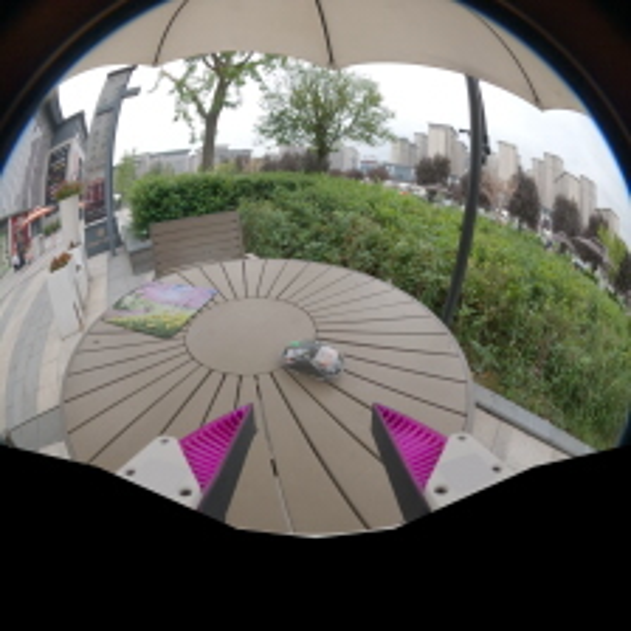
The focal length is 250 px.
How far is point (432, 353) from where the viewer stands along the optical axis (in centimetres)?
42.2

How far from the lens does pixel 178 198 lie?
9.292 ft

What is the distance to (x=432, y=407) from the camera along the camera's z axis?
1.027ft

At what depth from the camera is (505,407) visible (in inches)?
45.92

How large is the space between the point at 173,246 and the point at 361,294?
0.981 metres

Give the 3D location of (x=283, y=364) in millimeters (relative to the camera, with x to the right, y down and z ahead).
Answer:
(-51, 79, 382)

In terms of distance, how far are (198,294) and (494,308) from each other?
169.3 centimetres

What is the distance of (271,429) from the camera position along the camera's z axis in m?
0.277

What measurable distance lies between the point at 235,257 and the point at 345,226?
132.2cm

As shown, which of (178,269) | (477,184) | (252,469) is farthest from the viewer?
(178,269)

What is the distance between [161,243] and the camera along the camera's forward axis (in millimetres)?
1020

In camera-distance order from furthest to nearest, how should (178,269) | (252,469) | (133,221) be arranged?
1. (133,221)
2. (178,269)
3. (252,469)

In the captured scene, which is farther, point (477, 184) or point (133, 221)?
point (133, 221)

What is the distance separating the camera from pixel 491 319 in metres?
1.373

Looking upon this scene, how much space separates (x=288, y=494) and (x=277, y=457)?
0.161 ft

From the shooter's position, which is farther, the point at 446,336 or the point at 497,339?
the point at 497,339

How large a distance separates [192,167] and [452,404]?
6296 mm

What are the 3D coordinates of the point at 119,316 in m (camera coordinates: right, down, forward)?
(-0.462, 0.006, 0.441)

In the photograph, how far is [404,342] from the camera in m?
0.451

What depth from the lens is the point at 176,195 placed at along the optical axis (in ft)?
9.129

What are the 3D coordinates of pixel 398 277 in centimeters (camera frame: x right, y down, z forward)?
(65.3, -29.2, 185.8)

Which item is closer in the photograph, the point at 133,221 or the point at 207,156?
the point at 133,221

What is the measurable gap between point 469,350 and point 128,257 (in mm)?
4748
